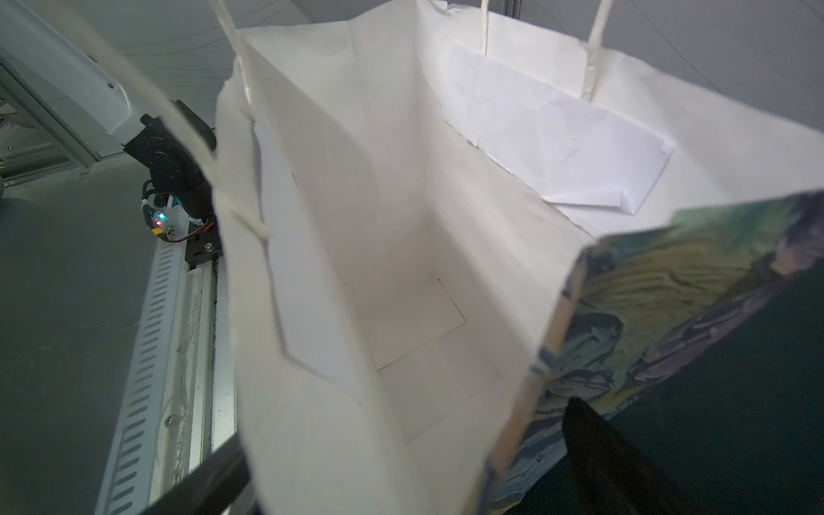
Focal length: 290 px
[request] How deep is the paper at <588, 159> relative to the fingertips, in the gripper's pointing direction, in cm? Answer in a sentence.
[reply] The approach-axis offset between the TCP and the paper at <588, 159> is 6.9 centimeters.
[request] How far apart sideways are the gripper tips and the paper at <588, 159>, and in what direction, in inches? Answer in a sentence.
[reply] The off-center distance of the paper at <588, 159> from the gripper centerline is 2.8 inches right.
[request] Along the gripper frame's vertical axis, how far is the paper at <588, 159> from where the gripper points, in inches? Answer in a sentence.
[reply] For the arm to point straight at the paper at <588, 159>, its up/down shift in the end effector's frame is 2.5 inches up.
